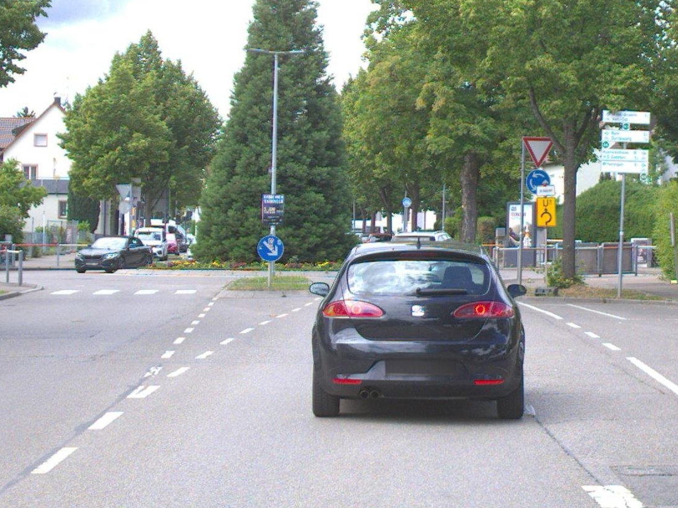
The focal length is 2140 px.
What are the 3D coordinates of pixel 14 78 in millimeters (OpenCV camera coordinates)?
(-7129, -3828, 47049)

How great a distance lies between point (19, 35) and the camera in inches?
1840

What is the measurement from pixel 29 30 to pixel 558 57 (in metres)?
11.6

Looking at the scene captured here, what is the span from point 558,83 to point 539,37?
43.3 inches

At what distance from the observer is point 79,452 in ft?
48.5

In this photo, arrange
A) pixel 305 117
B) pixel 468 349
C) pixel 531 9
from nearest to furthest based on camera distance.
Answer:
pixel 468 349 < pixel 531 9 < pixel 305 117

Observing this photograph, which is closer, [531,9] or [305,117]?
[531,9]

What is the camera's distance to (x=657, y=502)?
12209 mm

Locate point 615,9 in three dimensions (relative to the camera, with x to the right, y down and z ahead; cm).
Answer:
(622, -547, 4805)

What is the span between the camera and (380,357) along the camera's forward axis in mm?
16365

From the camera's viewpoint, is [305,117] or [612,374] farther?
[305,117]

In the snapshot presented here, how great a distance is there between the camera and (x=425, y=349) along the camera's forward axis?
642 inches

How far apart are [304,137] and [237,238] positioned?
406 centimetres

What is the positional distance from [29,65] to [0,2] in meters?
1.49

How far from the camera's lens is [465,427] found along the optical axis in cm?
1694

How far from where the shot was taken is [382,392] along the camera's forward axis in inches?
648

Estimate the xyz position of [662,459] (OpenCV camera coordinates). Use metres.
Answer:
(2.20, 1.39, 14.51)

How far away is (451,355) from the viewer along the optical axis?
1640 centimetres

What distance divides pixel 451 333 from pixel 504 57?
31.6 metres

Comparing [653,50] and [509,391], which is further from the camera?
[653,50]

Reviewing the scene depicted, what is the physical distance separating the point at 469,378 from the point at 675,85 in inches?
1236

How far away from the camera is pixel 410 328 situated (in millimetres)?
16351

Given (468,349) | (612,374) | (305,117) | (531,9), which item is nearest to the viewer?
(468,349)
